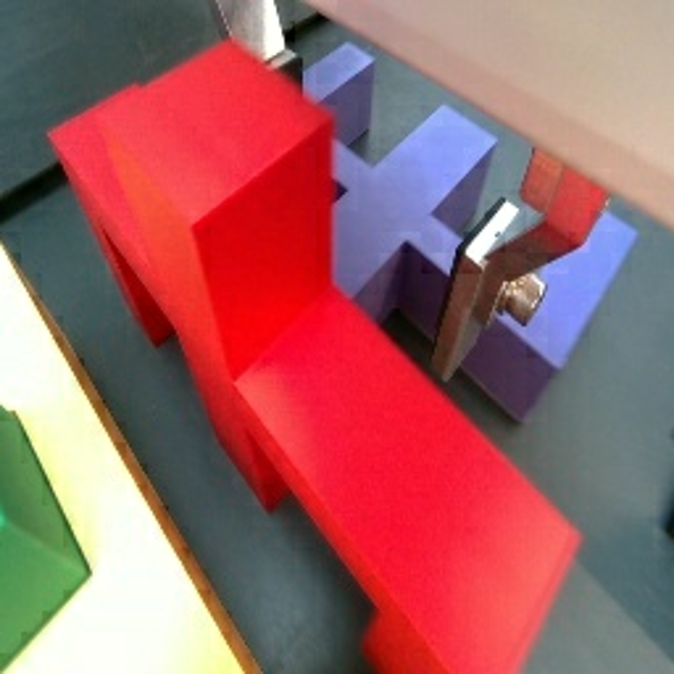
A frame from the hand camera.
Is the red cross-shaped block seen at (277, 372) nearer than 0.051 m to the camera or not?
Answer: no
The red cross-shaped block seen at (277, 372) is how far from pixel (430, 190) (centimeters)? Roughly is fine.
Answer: Around 11 cm, point to point.
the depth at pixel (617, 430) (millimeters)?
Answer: The depth is 157 mm.
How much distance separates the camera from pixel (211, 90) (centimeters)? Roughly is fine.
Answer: Pixel (211, 90) sits about 8 cm away.
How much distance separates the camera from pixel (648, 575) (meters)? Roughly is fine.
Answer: Somewhere near 0.13 m.
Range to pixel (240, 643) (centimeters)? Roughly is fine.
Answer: Pixel (240, 643) sits about 11 cm away.
